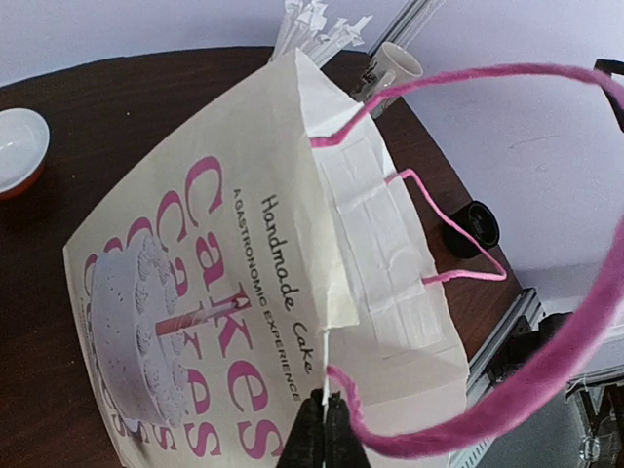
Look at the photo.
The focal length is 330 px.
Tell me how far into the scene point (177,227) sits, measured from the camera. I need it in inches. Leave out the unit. 6
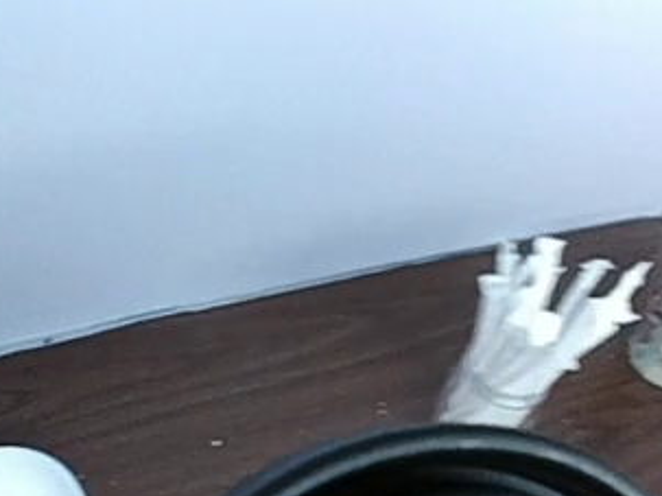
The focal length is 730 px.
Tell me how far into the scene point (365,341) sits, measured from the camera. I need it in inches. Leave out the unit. 26
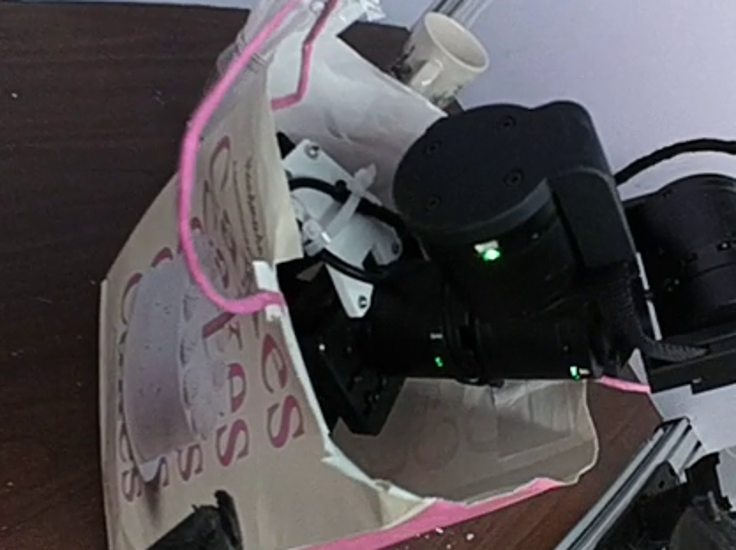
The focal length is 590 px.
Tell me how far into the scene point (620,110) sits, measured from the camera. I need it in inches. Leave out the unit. 29
